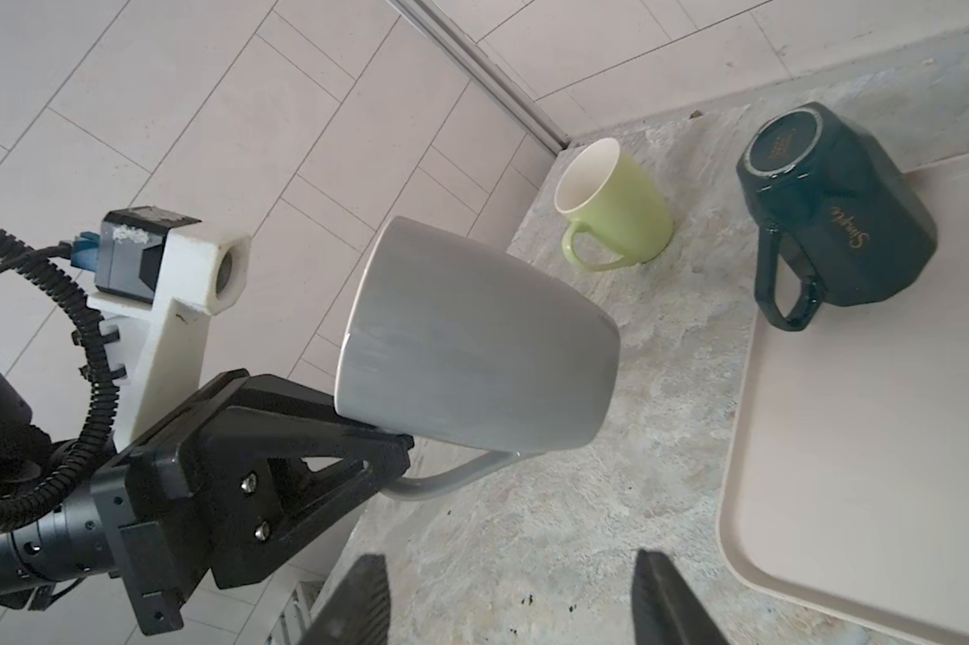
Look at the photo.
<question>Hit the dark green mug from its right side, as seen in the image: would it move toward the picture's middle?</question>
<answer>yes</answer>
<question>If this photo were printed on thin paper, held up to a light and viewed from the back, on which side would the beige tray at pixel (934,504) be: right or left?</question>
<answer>left</answer>
